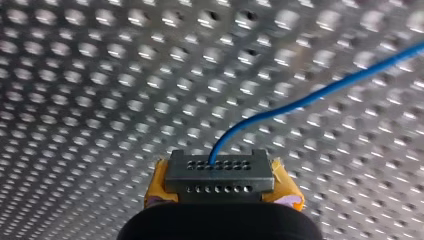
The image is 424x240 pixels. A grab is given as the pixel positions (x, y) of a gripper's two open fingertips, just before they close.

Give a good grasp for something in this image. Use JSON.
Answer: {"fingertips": [[221, 106], [336, 103]]}

